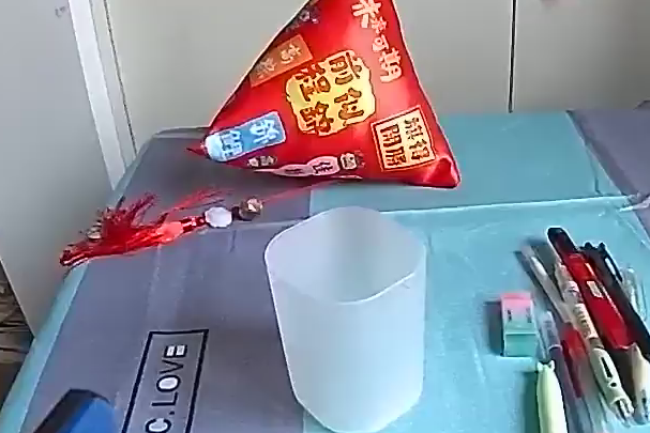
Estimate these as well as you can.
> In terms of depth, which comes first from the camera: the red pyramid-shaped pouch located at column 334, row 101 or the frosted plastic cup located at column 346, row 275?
The frosted plastic cup is in front.
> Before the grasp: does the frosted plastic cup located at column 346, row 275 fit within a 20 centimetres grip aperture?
Yes.
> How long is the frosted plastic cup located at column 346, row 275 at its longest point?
Around 11.6 centimetres long.
